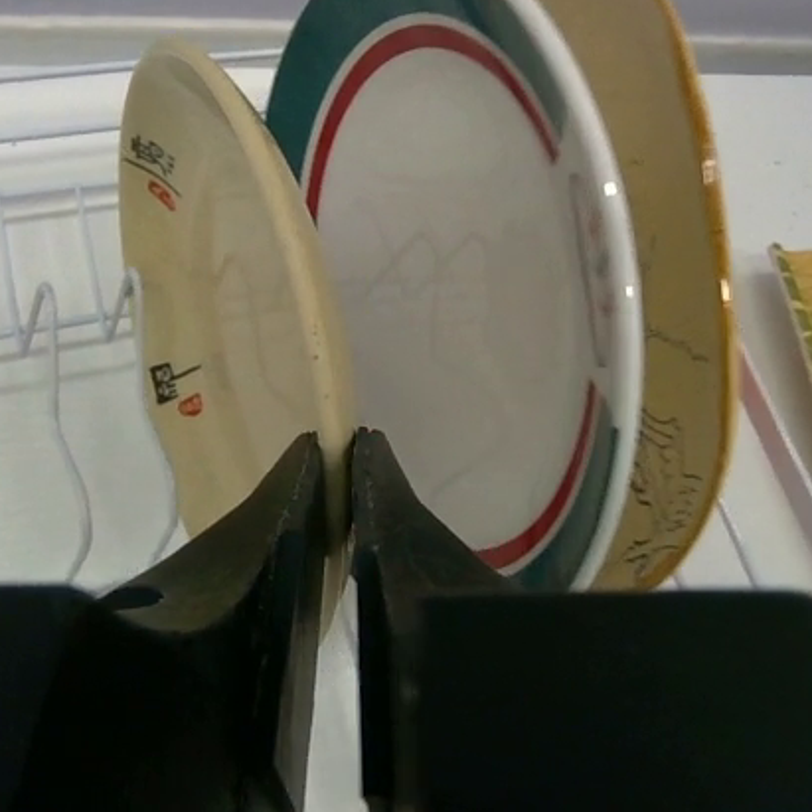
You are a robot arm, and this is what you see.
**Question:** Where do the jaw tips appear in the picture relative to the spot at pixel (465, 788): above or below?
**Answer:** above

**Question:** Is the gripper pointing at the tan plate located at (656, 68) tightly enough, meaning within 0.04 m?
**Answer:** no

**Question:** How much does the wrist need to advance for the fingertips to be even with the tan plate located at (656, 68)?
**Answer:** 2.5 in

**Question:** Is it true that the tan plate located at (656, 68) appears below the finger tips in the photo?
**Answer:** no

